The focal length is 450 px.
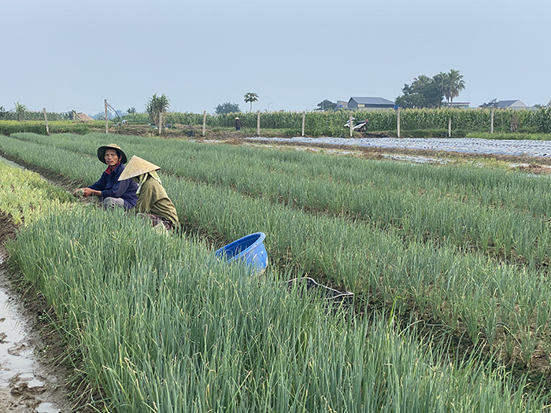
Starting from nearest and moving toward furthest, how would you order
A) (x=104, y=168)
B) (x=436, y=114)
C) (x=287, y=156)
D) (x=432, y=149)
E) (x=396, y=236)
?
(x=396, y=236), (x=104, y=168), (x=287, y=156), (x=432, y=149), (x=436, y=114)

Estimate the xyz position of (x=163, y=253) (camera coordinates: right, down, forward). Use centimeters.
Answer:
(-75, 31, 298)

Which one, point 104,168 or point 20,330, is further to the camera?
point 104,168

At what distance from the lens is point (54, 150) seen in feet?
35.8

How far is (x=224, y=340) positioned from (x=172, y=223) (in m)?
2.60

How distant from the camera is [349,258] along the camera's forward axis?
309 centimetres

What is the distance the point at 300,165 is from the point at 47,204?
490 centimetres

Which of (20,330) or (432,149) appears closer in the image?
(20,330)

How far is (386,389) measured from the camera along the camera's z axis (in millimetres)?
1505

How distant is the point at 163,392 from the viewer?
1.36 meters

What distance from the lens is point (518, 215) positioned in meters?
4.43

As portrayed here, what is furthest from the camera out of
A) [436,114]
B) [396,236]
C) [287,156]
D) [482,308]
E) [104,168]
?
[436,114]

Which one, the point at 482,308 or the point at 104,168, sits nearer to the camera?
the point at 482,308

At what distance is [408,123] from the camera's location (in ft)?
93.7

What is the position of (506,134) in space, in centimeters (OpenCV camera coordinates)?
(1086, -337, 2100)

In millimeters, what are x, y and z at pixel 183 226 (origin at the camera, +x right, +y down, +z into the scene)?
(-1040, 230, 5027)

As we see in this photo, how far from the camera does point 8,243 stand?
12.7 ft

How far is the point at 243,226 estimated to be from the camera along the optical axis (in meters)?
4.14

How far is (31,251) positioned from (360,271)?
7.80 ft

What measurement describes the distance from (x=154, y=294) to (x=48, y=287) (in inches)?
37.7

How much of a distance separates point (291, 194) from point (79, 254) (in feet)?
11.2

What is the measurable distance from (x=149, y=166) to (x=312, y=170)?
15.0 feet

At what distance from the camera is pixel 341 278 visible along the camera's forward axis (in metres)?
3.06
